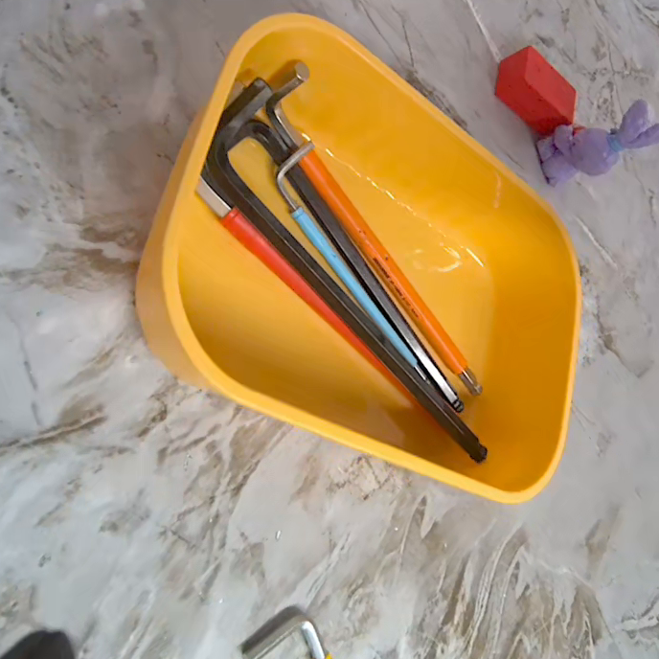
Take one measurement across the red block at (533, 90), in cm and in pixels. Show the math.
True size: about 6.3 cm
Edges: (503, 60), (567, 124)
Size in the image = sqrt((567 - 503)^2 + (124 - 60)^2) = 91 px
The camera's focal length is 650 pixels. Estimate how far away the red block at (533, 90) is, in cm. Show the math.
Depth = focal length * true size / size in the image = 650 * 6.3 / 91 = 45.0 cm
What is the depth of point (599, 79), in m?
0.561
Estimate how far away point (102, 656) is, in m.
0.256
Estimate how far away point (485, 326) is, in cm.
41.1
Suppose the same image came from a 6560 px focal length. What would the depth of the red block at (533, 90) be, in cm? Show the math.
Depth = focal length * true size / size in the image = 6560 * 6.3 / 91 = 454.2 cm
